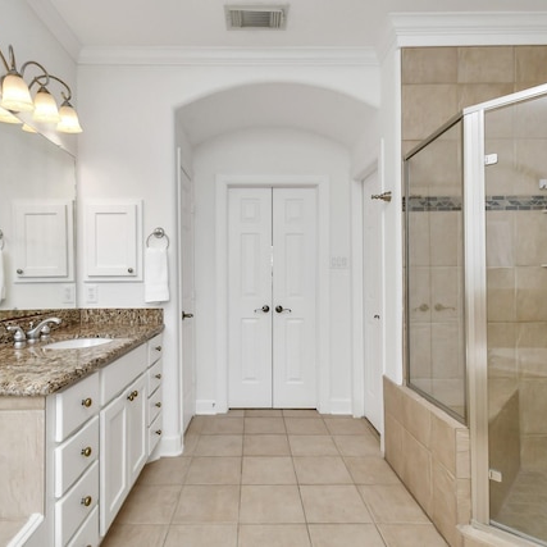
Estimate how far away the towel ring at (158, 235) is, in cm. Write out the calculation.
Edge pixels: (145, 241), (169, 241)
Actual size ≈ 16.4 cm
Apparent size = 169 − 145 = 24 px
Focal length ≈ 380 px
Distance = focal length × actual size / apparent size = 380 × 16.4 / 24 = 259.7 cm
